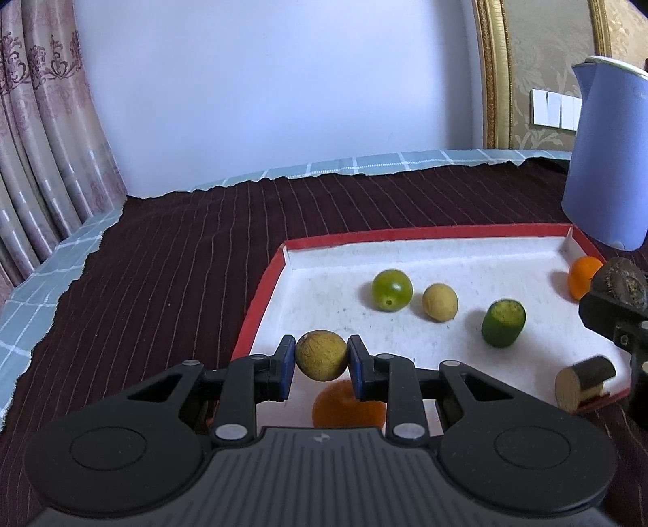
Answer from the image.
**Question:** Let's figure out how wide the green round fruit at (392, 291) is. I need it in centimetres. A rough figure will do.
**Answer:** 3 cm

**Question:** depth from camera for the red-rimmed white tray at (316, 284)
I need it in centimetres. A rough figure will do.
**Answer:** 28 cm

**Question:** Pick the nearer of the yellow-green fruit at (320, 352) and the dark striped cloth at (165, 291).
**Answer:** the yellow-green fruit

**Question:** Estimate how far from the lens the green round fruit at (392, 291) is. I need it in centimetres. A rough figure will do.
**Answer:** 23 cm

